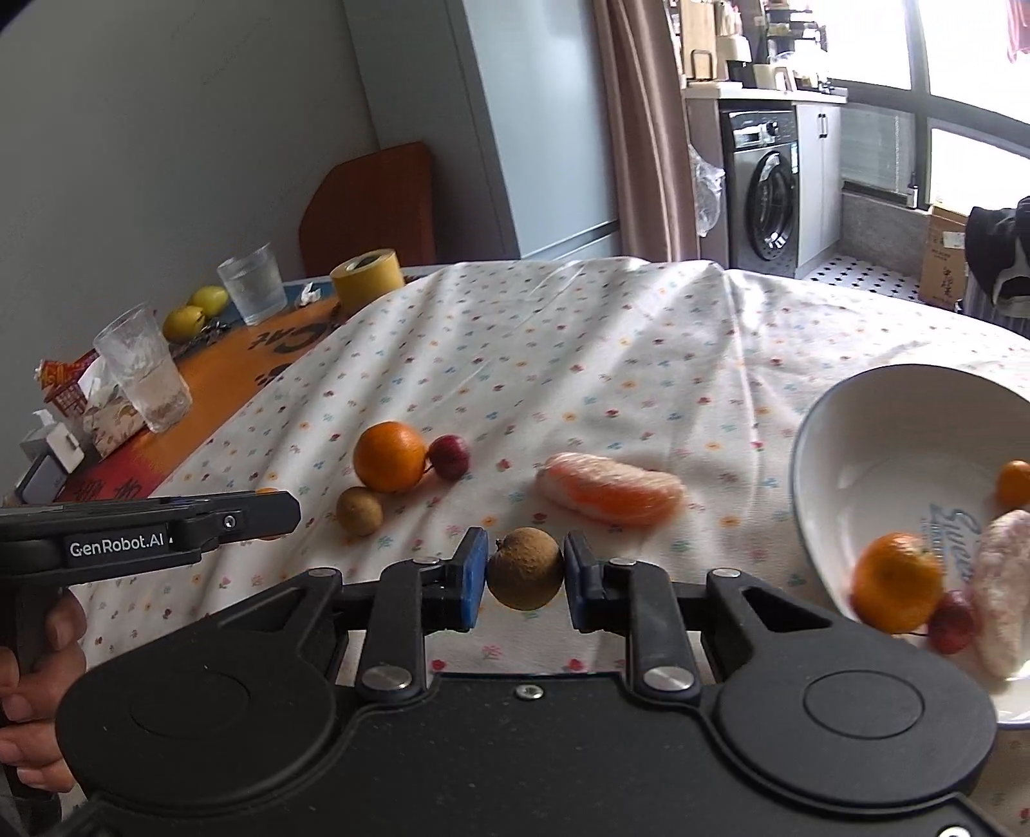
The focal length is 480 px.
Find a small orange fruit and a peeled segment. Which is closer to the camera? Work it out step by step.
Small orange fruit: at (391, 449), depth ≈ 24.7 cm
Peeled segment: at (606, 489), depth ≈ 21.6 cm
Comparison: 21.6 < 24.7
Answer: peeled segment
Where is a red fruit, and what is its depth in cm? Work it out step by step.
Position in the image: (449, 451)
Endpoints: (437, 437), (462, 475)
Size in pixels = sqrt((462 - 437)^2 + (475 - 437)^2) = 45 px
Real size ≈ 2.5 cm
Distance = focal length * real size / size in pixels = 480 * 2.5 / 45 = 26.7 cm
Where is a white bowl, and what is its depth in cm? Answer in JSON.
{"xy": [902, 449], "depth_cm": 20.1}
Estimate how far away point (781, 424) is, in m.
0.253
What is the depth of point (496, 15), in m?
0.702
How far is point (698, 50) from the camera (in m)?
1.161
